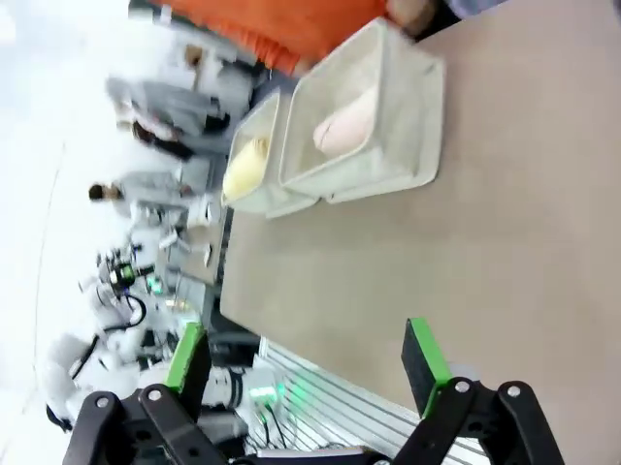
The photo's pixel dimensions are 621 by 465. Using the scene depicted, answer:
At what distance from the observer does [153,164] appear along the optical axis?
489.8cm

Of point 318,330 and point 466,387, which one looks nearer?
point 466,387

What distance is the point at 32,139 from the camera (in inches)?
153.34

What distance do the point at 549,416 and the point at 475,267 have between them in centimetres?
19.9

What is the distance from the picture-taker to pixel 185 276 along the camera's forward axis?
2642 mm

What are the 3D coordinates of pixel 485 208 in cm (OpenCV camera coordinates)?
(21.5, -3.8, 40.0)

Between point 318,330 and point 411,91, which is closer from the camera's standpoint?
point 411,91

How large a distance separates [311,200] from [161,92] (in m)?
2.181

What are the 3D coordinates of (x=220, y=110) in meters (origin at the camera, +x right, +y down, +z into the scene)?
(-0.703, -0.999, 2.557)

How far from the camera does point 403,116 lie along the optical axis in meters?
0.439

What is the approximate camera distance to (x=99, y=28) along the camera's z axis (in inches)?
161.51

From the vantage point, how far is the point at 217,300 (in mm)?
2093

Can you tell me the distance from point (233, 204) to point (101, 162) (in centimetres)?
481.3

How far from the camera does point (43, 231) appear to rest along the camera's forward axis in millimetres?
4014

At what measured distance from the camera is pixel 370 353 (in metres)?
0.527

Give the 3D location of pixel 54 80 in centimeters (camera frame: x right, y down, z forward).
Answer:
(-394.7, -244.5, 400.6)

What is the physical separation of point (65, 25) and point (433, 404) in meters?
6.364

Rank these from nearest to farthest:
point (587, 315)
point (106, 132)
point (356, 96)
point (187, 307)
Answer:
1. point (587, 315)
2. point (356, 96)
3. point (187, 307)
4. point (106, 132)

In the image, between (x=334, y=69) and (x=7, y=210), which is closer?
(x=334, y=69)

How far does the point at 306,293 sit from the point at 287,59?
62.4 centimetres

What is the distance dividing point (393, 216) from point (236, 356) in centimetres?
195.0

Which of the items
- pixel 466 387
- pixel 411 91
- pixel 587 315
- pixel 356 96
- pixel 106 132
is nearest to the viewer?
pixel 466 387

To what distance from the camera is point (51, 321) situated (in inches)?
157.71
